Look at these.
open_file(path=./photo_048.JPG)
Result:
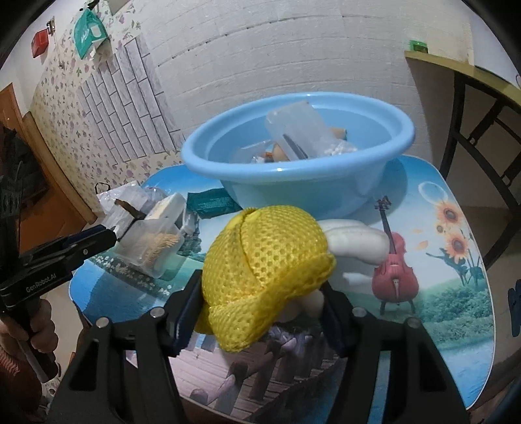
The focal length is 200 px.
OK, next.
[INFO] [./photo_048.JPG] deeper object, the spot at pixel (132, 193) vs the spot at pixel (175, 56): The spot at pixel (175, 56)
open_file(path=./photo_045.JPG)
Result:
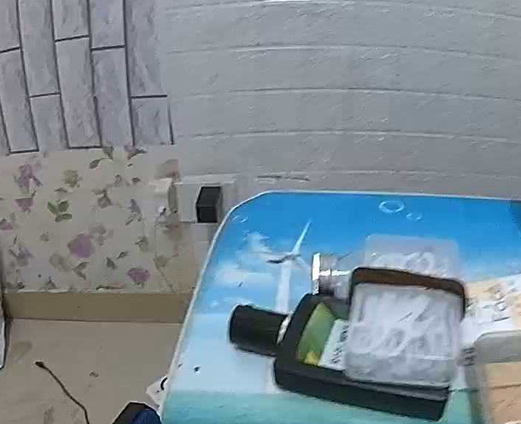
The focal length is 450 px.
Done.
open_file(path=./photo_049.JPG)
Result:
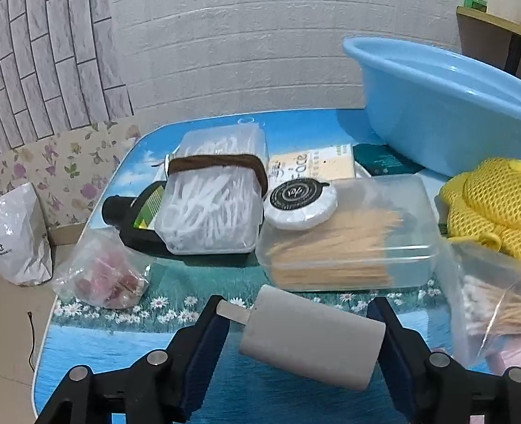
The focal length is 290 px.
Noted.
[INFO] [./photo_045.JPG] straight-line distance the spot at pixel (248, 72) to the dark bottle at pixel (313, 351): 59.1 centimeters
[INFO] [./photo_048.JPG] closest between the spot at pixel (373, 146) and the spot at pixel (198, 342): The spot at pixel (198, 342)
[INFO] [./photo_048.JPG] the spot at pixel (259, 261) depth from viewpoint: 8.7 centimeters
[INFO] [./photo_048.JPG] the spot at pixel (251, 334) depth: 7.3 centimeters
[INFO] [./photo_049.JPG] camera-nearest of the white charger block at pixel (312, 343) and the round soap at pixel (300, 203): The white charger block
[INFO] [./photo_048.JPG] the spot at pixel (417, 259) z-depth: 14.1 centimeters
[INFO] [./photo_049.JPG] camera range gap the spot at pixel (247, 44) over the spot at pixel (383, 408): 50.7 centimeters
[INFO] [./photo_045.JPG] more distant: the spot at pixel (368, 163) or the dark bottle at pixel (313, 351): The spot at pixel (368, 163)
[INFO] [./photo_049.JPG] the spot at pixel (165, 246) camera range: 16.8 centimeters
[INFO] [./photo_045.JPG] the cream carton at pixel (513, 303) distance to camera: 21.7 centimeters
